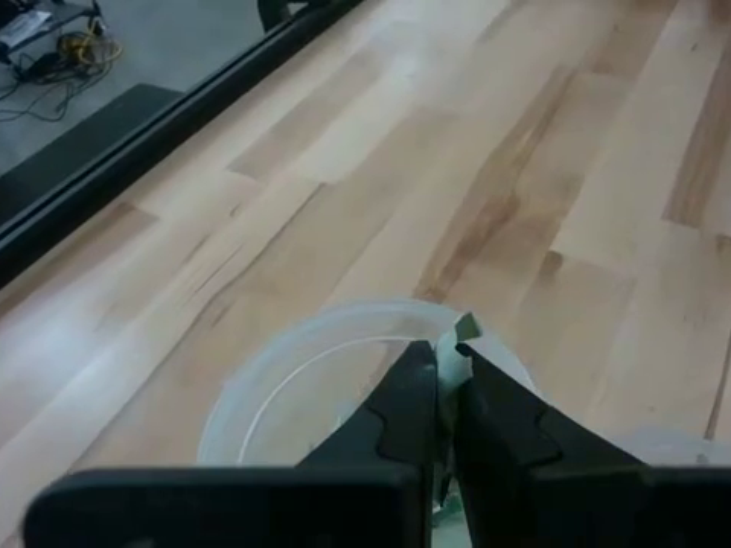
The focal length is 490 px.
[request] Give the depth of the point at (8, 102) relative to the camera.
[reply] 266.1 cm
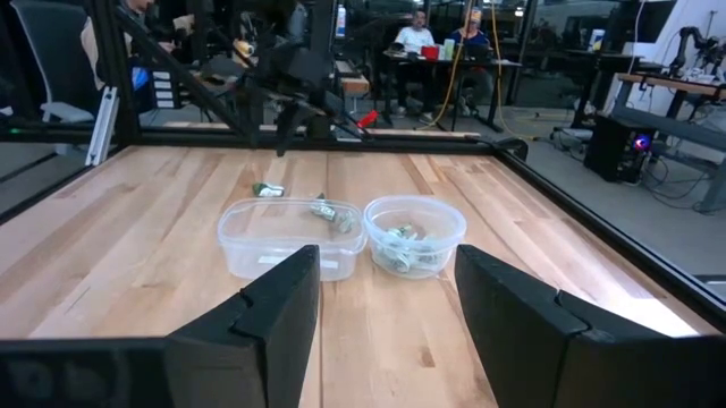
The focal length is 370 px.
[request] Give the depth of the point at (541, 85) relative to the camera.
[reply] 411.4 cm
